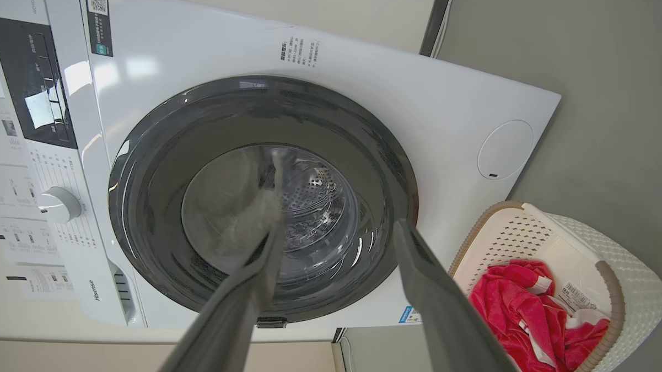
Operator: Say the depth of the spot at (597,46). Round it.
Robot: About 41 cm.
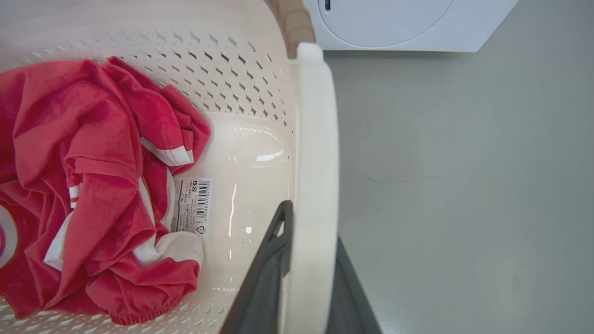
Operator: Say the depth of the spot at (125,278). Round it.
Robot: About 16 cm.
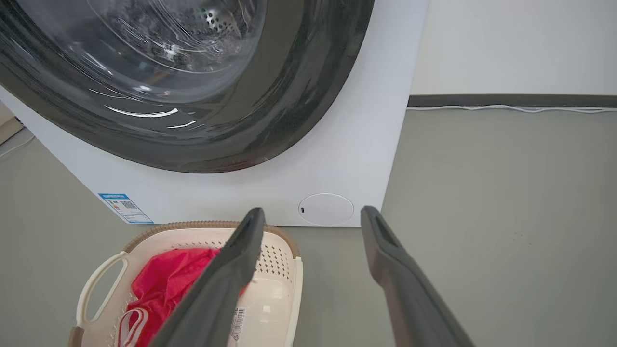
Operator: Say the depth of the spot at (357,89). Round it.
Robot: About 28 cm.
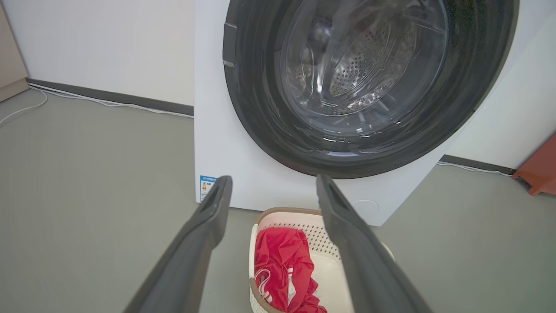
Operator: Say the depth of the spot at (80,261). Round it.
Robot: About 46 cm.
